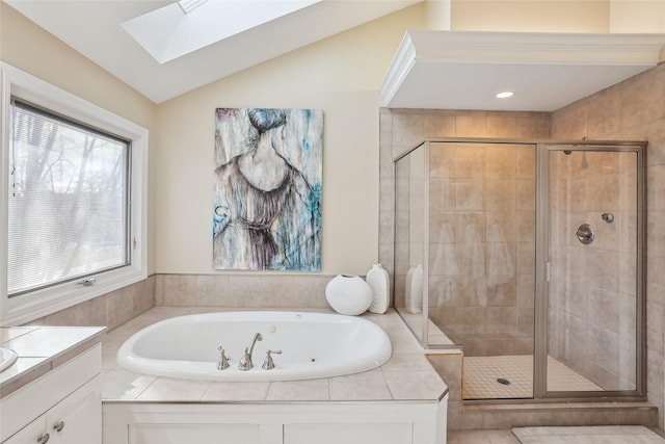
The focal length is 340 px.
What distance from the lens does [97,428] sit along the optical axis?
4.55 feet

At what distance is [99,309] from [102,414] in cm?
87

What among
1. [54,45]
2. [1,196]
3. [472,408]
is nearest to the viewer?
[1,196]

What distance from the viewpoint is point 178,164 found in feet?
9.02

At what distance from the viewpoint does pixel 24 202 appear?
63.6 inches

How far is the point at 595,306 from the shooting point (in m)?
2.32

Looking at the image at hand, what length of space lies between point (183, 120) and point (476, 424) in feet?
9.65

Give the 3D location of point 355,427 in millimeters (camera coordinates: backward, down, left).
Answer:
(-1479, 883, -100)

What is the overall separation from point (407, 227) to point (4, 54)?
90.7 inches

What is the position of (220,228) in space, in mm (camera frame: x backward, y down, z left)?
(-2734, 49, 886)

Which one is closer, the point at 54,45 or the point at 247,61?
the point at 54,45

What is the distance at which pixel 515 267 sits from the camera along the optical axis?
2.37 metres

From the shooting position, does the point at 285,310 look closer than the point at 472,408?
No

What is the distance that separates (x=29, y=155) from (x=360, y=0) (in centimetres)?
223

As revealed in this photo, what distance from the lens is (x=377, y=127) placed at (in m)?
2.80

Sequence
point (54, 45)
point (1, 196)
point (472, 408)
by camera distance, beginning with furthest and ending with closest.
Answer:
point (472, 408) → point (54, 45) → point (1, 196)

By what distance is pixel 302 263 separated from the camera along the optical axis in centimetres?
277

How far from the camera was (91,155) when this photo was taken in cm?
211

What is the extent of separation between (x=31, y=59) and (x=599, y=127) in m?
3.34

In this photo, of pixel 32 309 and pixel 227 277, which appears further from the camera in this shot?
pixel 227 277

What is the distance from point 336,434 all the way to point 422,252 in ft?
3.82

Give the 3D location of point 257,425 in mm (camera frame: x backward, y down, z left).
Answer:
(-1462, 863, 319)

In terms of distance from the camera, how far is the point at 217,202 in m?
2.73
